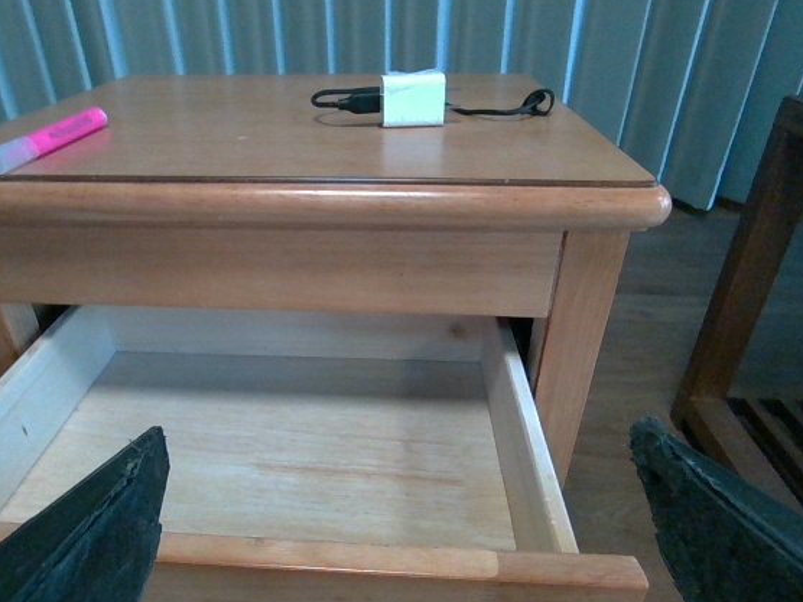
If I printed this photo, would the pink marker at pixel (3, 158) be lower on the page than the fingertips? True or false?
False.

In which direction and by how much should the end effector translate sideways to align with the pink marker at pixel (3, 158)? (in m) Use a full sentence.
The left/right displacement of the pink marker at pixel (3, 158) relative to the tool tip is 0.228m left.

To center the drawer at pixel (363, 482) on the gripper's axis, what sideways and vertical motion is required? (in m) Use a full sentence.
The sideways and vertical offset from the gripper's axis to the drawer at pixel (363, 482) is 0.003m right and 0.232m down.

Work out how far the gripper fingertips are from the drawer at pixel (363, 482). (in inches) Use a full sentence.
The distance separating the drawer at pixel (363, 482) from the fingertips is 12.3in.

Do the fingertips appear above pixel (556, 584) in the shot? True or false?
True.

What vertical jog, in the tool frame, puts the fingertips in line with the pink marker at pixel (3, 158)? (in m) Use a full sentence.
The TCP, moving up or down in gripper coordinates to center on the pink marker at pixel (3, 158), needs to go 0.027m down.

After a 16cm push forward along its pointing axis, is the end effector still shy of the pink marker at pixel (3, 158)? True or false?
True.

